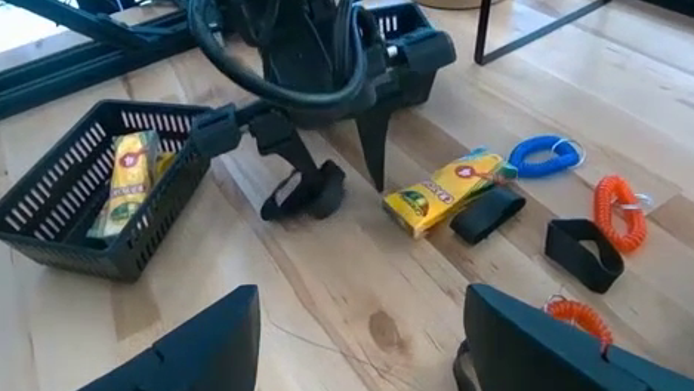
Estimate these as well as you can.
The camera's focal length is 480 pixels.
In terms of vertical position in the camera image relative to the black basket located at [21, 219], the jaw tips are further down.
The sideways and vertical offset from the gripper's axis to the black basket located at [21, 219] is 23.3cm to the left and 6.7cm down.
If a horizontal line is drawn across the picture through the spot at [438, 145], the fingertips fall below it.
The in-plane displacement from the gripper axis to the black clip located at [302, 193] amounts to 3.0cm to the left and 5.4cm down.
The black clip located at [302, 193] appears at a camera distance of 36.3cm.
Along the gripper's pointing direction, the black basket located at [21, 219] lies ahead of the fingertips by 22.7cm.
